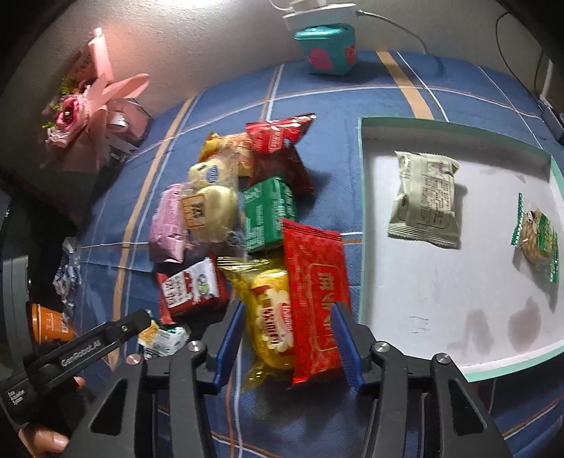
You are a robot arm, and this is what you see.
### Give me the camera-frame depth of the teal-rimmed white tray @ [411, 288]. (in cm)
approx. 15.0 centimetres

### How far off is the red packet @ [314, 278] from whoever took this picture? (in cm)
approx. 14.7 centimetres

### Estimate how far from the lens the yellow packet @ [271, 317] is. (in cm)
approx. 13.7 centimetres

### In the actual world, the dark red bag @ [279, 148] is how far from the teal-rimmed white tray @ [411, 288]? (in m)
approx. 0.164 metres

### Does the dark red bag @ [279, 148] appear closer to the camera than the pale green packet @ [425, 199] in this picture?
no

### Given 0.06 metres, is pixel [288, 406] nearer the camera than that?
no

